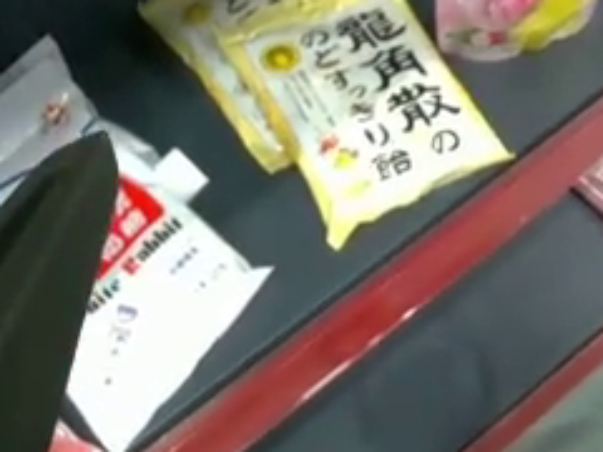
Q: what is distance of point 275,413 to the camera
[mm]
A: 516 millimeters
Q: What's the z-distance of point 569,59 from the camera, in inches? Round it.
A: 22 inches
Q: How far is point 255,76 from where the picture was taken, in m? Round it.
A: 0.56 meters
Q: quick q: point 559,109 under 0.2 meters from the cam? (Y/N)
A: N
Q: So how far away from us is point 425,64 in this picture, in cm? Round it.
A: 55 centimeters
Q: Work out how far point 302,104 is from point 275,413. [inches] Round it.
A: 8 inches
